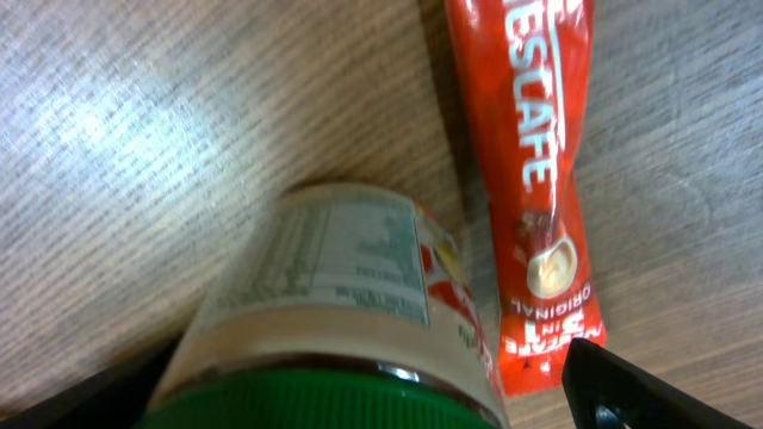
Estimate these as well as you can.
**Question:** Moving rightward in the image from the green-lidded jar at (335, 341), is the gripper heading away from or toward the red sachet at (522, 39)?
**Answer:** toward

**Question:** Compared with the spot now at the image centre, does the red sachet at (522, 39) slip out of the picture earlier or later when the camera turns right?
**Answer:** later

